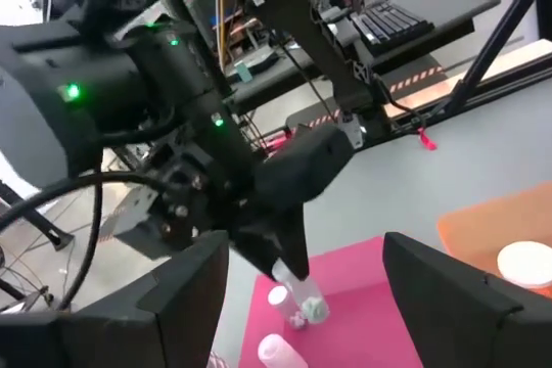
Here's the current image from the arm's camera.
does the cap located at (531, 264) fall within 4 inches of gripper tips No.
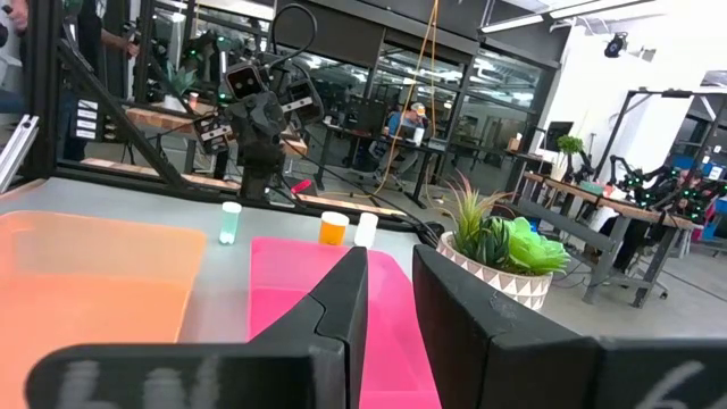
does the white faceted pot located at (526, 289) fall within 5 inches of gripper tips No.
